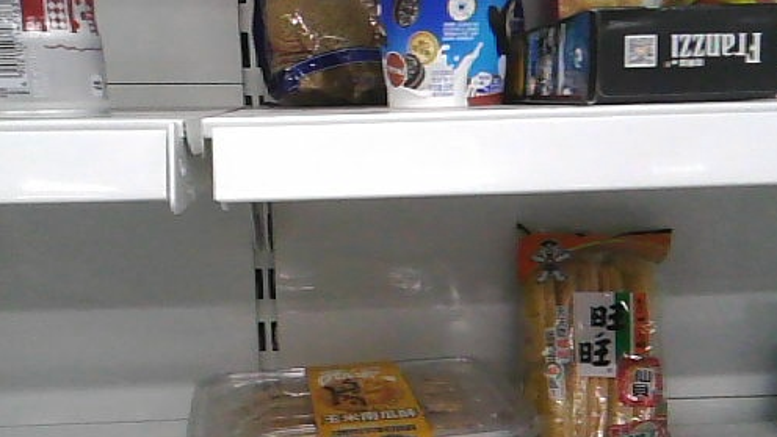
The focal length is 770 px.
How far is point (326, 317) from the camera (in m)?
0.680
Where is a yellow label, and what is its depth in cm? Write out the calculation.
Pixel: (365, 401)
Edge pixels: (315, 415), (420, 407)
Size in the image = sqrt((420 - 315)**2 + (415 - 407)**2) = 105 px
Physical size ~ 7.2 cm
Distance = focal length * physical size / size in the image = 770 * 7.2 / 105 = 52.8 cm
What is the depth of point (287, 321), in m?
0.679
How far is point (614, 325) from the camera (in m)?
0.626
